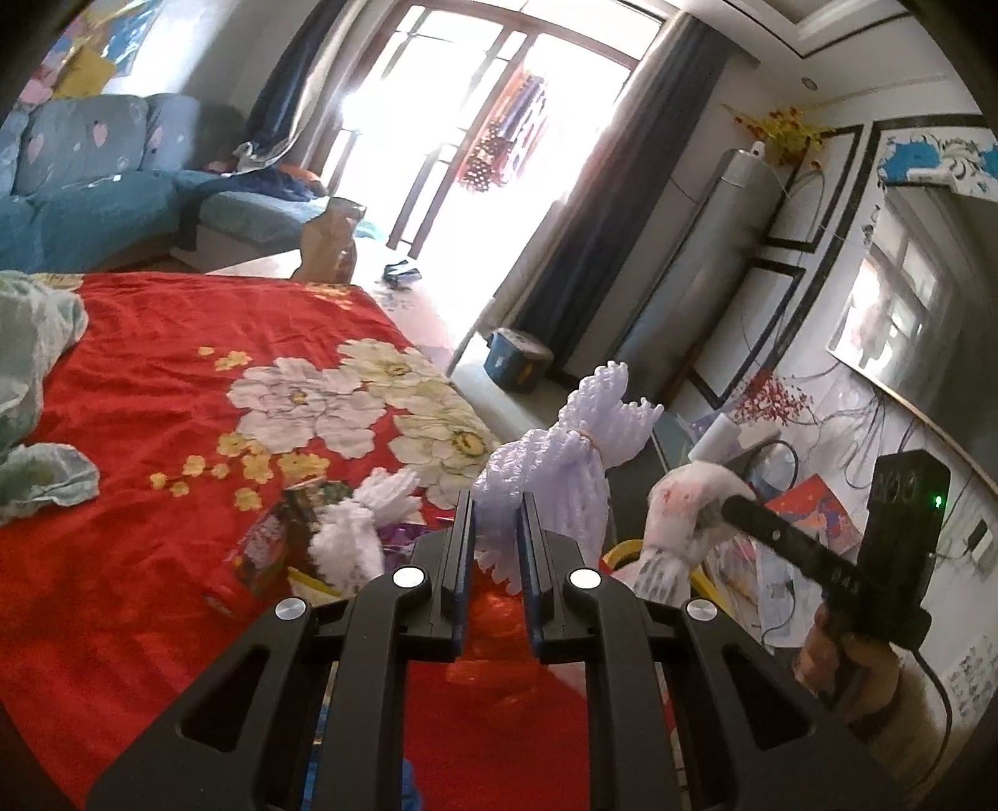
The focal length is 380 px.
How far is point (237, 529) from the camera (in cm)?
21.1
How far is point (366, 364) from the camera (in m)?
0.46
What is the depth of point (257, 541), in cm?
19.4
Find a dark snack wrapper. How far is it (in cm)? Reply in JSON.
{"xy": [275, 543], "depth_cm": 20.3}
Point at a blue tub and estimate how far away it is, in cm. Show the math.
Pixel: (518, 365)
Opposite edges: (487, 346), (542, 377)
Span in the image = sqrt((542 - 487)**2 + (377 - 346)**2) = 63 px
Physical span ~ 34.2 cm
Distance = focal length * physical span / span in the image = 380 * 34.2 / 63 = 206.3 cm
